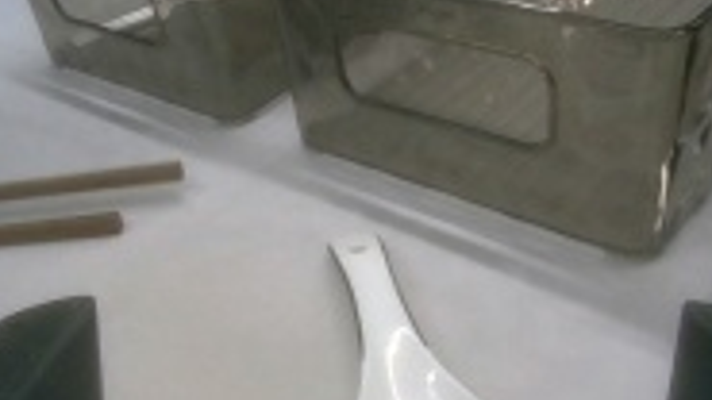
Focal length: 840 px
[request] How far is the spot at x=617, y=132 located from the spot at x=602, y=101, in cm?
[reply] Approx. 1.1 cm
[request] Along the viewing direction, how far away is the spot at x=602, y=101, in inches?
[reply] Approx. 9.4 in
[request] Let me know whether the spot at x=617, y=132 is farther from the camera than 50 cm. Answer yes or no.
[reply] No
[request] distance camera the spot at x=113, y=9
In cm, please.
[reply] Approx. 38.0 cm
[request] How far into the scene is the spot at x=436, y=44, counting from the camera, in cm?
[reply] Approx. 26.9 cm
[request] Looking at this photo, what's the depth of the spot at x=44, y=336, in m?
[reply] Approx. 0.082 m
